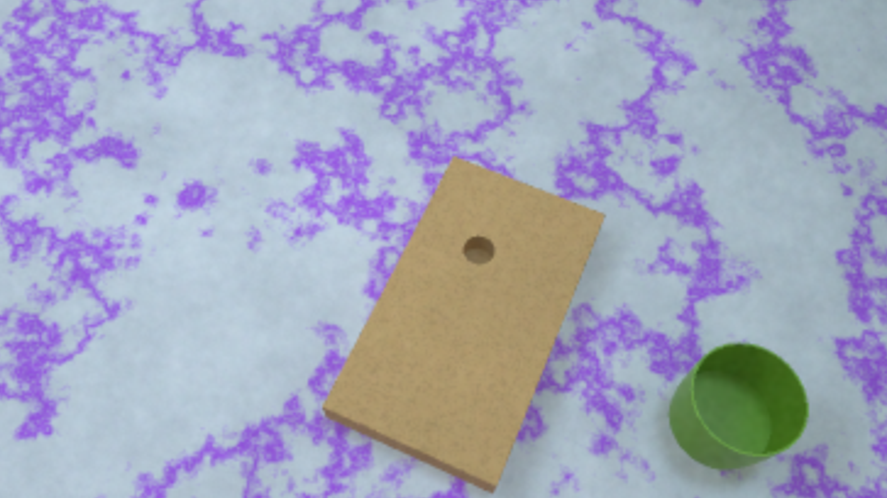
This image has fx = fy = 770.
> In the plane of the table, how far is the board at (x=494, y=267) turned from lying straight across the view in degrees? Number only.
66
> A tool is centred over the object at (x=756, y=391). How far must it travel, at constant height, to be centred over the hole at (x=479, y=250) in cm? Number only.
14.5
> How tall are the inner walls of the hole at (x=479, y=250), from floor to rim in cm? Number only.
1.4
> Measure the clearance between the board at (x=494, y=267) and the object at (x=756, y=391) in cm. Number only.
6.3
